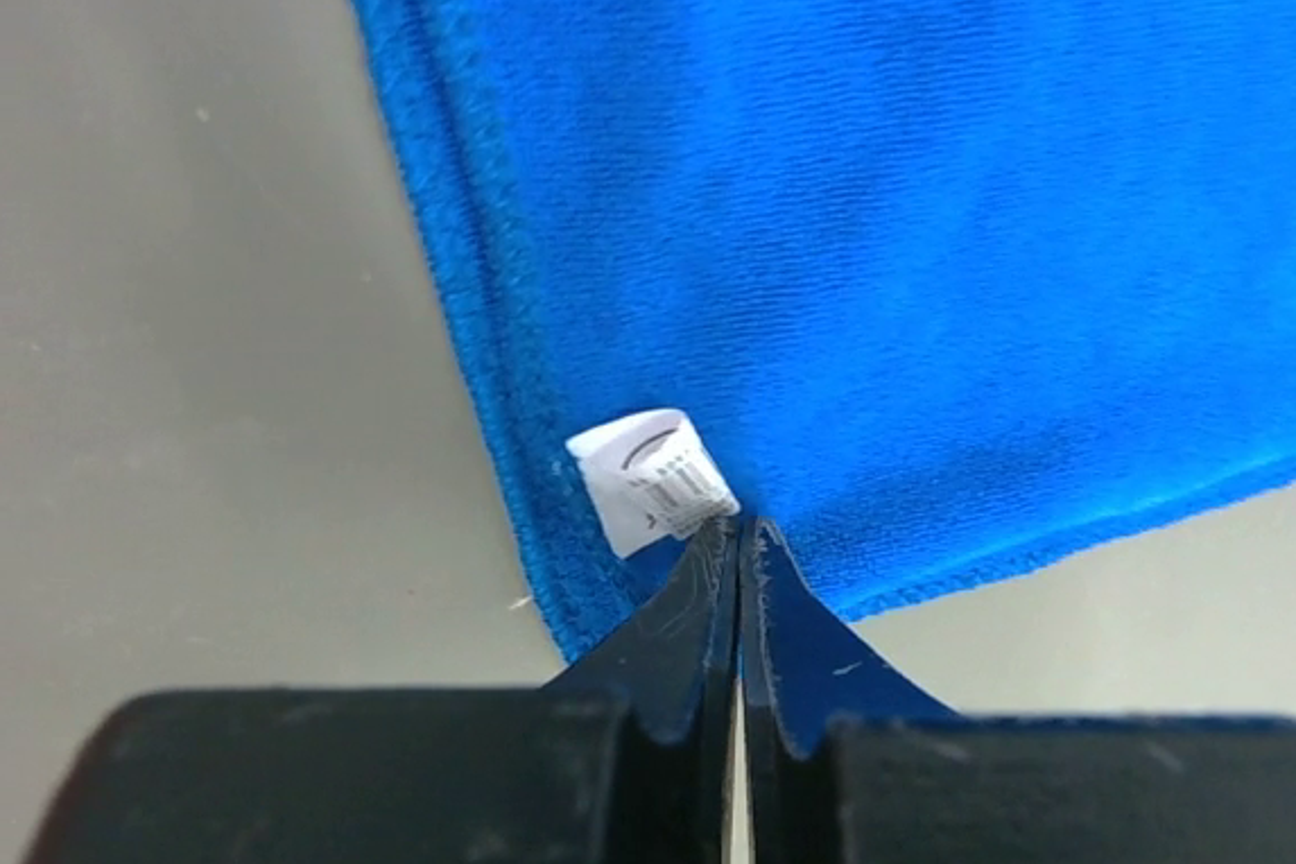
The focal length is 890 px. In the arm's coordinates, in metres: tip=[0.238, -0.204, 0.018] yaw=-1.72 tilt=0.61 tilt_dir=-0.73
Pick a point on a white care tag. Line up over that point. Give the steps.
White care tag: at (648, 471)
Going straight down, the gripper lands at: (730, 529)
Error right in the image ≈ -0.016 m
Error up in the image ≈ 0.016 m
Image right, in the arm's axes = (cos(yaw), sin(yaw)) = (cos(-1.72), sin(-1.72)) = (-0.149, -0.989)
Image up, in the arm's axes = (-sin(yaw), cos(yaw)) = (0.989, -0.149)
Move = error right · image right + error up · image up = -0.016 · (-0.149, -0.989) + 0.016 · (0.989, -0.149) = (0.018, 0.013) m
Target = tip + move = (0.238, -0.204) + (0.018, 0.013) = (0.256, -0.191) m
Length of the move = √(0.018² + 0.013²) = 0.022 m
Already lined up (within 0.02 m)? 0.022 ≥ 0.02, so no
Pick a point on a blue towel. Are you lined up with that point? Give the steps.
Blue towel: at (1009, 209)
Going straight down, the gripper lands at: (730, 529)
Error right in the image ≈ 0.047 m
Error up in the image ≈ 0.053 m
Image right, in the arm's axes = (cos(yaw), sin(yaw)) = (cos(-1.72), sin(-1.72)) = (-0.149, -0.989)
Image up, in the arm's axes = (-sin(yaw), cos(yaw)) = (0.989, -0.149)
Move = error right · image right + error up · image up = 0.047 · (-0.149, -0.989) + 0.053 · (0.989, -0.149) = (0.045, -0.054) m
Target = tip + move = (0.238, -0.204) + (0.045, -0.054) = (0.283, -0.258) m
Length of the move = √(0.045² + (-0.054)²) = 0.070 m
Lined up (within 0.02 m)? 0.070 ≥ 0.02, so no
